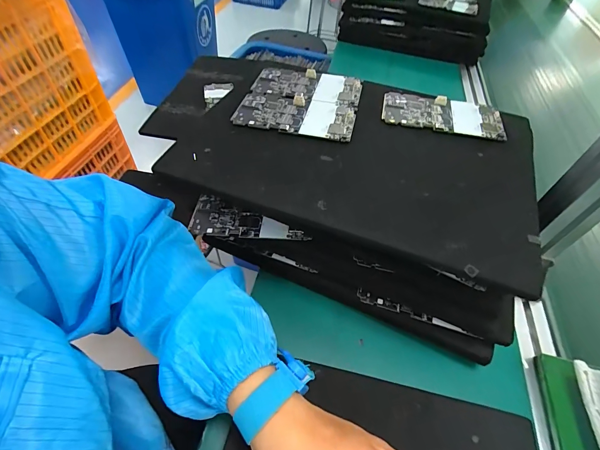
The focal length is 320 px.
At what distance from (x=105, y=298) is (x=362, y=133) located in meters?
0.285

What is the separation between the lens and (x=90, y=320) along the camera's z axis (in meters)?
0.248

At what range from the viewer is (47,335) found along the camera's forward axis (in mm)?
177

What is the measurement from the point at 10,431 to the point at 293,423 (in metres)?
0.152

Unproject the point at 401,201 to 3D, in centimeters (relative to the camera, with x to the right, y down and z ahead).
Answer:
(9.3, -2.1, 29.3)

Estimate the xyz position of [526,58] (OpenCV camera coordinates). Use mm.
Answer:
(1098, -807, 1554)

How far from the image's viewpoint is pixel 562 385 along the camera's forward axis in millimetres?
310

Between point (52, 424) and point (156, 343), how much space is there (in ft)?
0.311

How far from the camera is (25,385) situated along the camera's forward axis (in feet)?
0.540

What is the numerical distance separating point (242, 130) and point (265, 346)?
0.222 meters

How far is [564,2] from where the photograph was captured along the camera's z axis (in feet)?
4.273

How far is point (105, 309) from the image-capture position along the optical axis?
0.258 m

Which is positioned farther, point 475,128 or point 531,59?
point 531,59

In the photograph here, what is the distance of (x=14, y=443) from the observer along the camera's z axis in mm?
158

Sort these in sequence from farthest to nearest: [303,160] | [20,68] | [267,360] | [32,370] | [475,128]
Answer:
[20,68] → [475,128] → [303,160] → [267,360] → [32,370]

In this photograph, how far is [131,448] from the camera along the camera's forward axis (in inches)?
12.96

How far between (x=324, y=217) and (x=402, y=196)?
3.19 inches

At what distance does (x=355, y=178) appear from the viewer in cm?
30.9

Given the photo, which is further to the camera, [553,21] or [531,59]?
[531,59]

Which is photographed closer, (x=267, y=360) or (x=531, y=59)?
(x=267, y=360)

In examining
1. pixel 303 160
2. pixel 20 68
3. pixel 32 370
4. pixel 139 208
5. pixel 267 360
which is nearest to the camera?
pixel 32 370

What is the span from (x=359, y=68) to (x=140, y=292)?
0.613 metres

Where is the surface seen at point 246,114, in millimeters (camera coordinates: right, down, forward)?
(-59, -123, 355)
